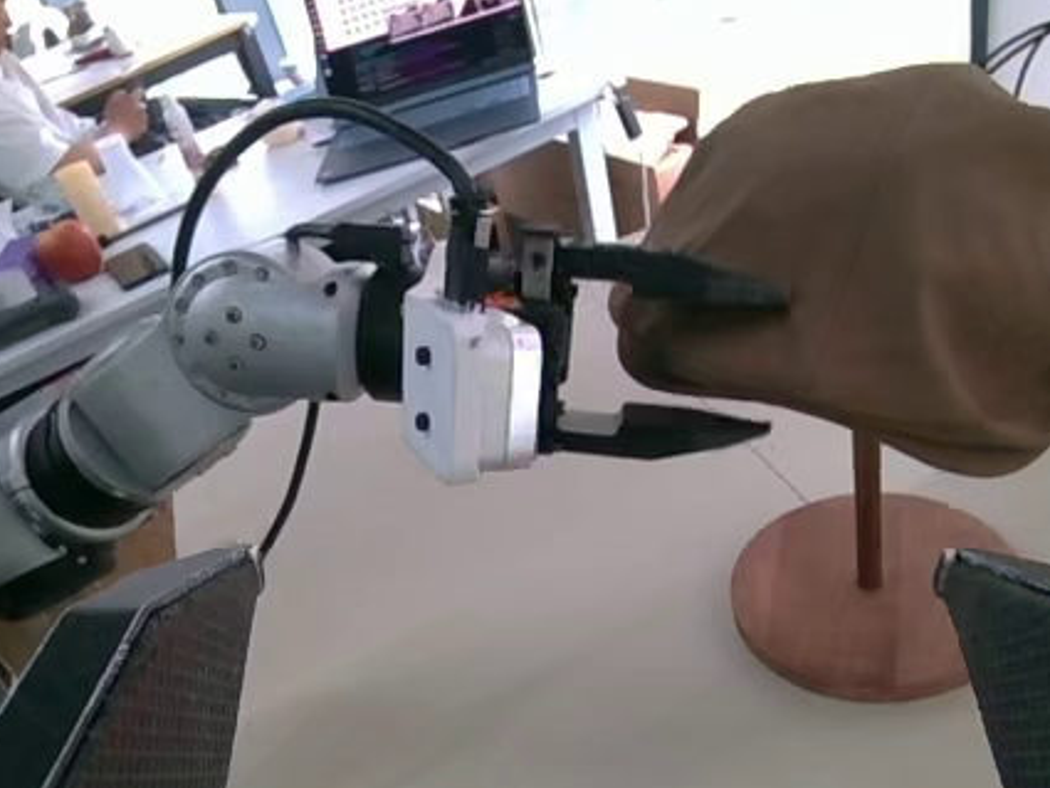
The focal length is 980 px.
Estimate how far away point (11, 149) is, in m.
1.57
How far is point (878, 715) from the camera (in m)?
0.44
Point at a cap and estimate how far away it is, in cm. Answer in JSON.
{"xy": [922, 265], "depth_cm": 32.3}
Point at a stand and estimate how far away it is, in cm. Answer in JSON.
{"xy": [865, 589], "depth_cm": 48.4}
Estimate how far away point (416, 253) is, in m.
0.35
